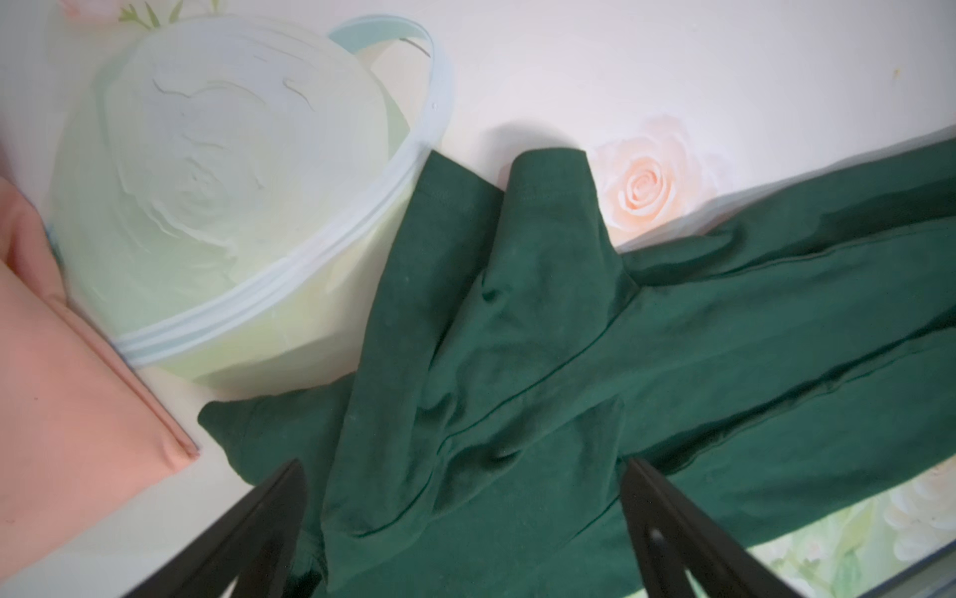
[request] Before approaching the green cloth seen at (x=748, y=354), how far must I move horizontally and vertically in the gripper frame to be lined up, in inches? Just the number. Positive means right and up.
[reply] (8.1, -2.4)
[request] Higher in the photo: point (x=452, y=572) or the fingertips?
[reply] the fingertips
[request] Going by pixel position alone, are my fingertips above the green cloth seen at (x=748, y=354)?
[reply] no
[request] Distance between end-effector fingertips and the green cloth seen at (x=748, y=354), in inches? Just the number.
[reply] 9.9
